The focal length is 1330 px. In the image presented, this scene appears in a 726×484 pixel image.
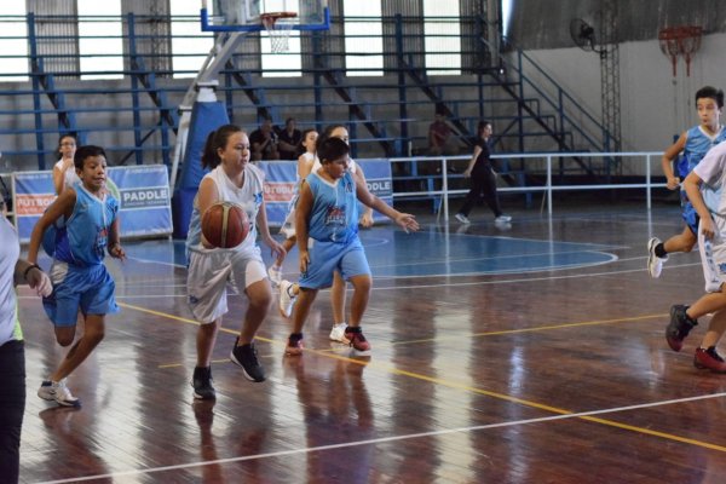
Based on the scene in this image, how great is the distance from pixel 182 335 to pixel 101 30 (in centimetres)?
1756

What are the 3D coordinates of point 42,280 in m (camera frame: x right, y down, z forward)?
(-1.20, 0.14, 5.02)

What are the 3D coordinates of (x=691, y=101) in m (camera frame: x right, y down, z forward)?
(6.62, -2.84, 26.88)

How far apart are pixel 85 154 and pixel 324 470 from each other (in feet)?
9.20

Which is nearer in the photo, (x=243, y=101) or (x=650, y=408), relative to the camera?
(x=650, y=408)

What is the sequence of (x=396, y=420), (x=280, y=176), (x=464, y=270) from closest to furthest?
1. (x=396, y=420)
2. (x=464, y=270)
3. (x=280, y=176)

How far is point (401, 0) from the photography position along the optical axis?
30250mm

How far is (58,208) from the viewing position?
7.86 metres

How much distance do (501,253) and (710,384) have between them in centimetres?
896

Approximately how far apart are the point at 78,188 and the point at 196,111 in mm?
12680

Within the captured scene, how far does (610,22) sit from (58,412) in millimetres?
22722

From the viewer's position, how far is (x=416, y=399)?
7734mm

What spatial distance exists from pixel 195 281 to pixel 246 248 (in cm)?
36

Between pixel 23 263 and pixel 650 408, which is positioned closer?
pixel 23 263

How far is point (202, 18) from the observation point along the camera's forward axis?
62.4 ft

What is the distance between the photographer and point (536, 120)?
30.0 meters

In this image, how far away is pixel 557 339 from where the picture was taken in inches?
387

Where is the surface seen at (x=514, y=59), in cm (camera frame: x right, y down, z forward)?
(355, -426, 3120)

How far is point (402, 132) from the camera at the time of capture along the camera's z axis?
95.9 ft

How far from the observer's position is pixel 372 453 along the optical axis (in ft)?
21.1

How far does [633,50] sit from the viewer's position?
28.2 m

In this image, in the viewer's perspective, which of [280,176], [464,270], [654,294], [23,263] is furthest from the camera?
[280,176]

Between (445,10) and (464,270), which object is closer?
(464,270)
